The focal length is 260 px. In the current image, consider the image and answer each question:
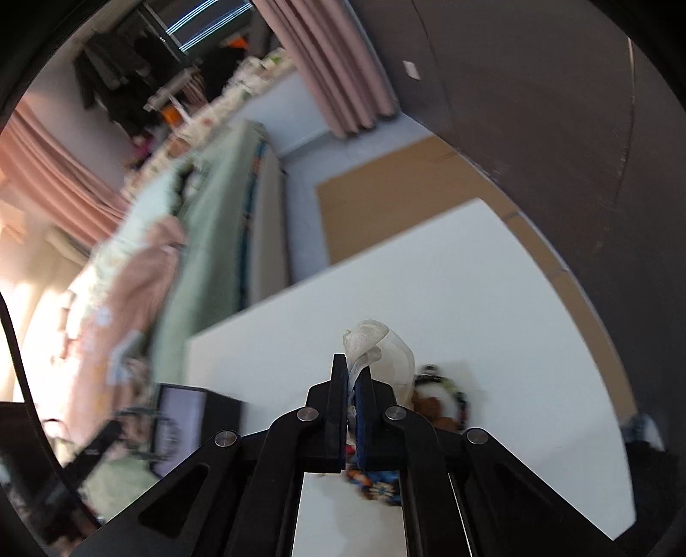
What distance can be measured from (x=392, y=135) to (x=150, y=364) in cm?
145.2

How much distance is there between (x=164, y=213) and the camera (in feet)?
2.04

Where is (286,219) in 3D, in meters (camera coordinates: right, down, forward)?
(-0.290, -0.360, 1.210)

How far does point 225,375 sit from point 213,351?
4.8 cm

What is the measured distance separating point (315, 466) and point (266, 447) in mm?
16

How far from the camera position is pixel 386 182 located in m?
1.04

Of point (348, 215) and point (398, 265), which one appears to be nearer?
point (398, 265)

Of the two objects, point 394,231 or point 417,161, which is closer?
point 394,231

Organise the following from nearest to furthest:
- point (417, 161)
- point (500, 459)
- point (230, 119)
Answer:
point (500, 459) < point (417, 161) < point (230, 119)

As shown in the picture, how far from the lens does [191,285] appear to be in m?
0.45

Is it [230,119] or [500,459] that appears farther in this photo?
[230,119]

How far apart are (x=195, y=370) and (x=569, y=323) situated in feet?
1.40

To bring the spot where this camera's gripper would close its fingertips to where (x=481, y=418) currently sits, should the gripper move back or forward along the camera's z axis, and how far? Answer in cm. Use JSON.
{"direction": "forward", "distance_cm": 3.0}

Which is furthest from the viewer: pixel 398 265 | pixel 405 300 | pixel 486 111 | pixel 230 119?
pixel 230 119

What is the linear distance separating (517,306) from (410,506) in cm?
19.0

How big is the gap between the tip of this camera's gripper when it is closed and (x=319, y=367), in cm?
11.9

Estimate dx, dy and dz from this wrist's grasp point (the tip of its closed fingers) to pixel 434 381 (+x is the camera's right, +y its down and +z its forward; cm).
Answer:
(6.7, 3.1, 6.1)

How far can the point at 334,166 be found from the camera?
51.00 inches

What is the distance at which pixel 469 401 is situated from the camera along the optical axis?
170 millimetres

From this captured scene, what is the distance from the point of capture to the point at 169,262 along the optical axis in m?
0.50

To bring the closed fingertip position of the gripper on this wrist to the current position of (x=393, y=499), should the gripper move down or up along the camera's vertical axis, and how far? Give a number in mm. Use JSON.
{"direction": "down", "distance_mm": 105}

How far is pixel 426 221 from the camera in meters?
0.84

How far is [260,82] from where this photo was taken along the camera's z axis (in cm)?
106.6

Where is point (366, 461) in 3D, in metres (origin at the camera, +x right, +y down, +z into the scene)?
(0.006, 0.048, 0.065)

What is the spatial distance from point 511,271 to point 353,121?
1.43 m

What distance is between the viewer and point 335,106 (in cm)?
117.7

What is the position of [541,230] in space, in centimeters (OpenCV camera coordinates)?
(58.6, -19.2, 62.4)
